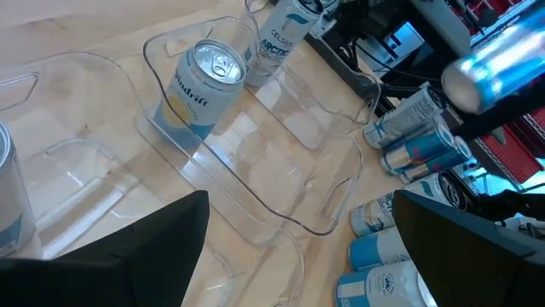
I want to know how far the surface at (354,232) is from the camera.
Answer:
44.3 cm
I want to know how far the surface at (409,276) is from the camera.
Answer:
29.1 cm
I want to know how far the surface at (328,243) is from the camera.
Answer:
40.3 cm
I want to know how far the surface at (255,88) is from the camera.
Answer:
46.8 cm
I want to know how far the surface at (39,126) is from the camera.
Answer:
26.3 cm
I want to know how far the surface at (501,63) is from the camera.
Answer:
26.7 cm
What's the distance to the surface at (114,248) from the camera position?
Answer:
6.1 cm
Could you tell me how far apart the surface at (501,63) and the surface at (255,88) really are?
Answer:
32.6 cm
